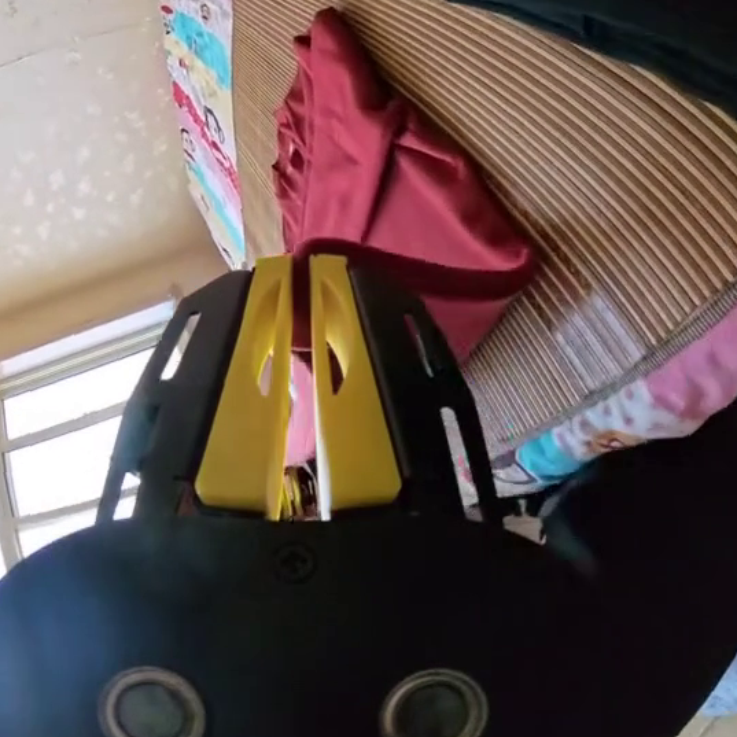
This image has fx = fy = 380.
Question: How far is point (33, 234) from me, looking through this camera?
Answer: That's 1245 millimeters.

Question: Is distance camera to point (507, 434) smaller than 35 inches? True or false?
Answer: True

